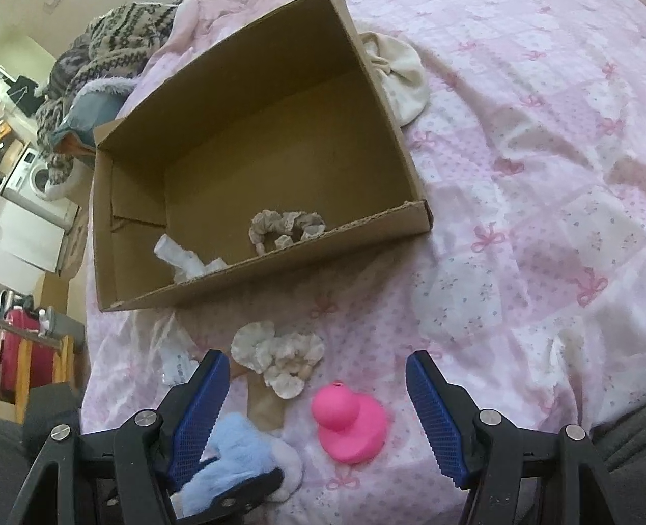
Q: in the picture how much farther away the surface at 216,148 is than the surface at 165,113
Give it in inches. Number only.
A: 2.4
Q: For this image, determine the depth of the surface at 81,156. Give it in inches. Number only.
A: 19.5
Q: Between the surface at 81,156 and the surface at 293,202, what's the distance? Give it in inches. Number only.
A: 22.2
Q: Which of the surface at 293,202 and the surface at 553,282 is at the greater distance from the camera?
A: surface at 293,202
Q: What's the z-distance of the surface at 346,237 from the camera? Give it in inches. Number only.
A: 6.7
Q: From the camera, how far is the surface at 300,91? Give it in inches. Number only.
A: 11.1
